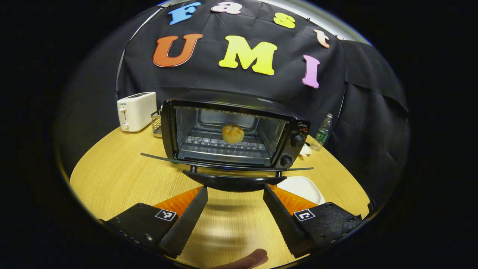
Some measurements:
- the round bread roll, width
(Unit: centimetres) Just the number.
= 6.1
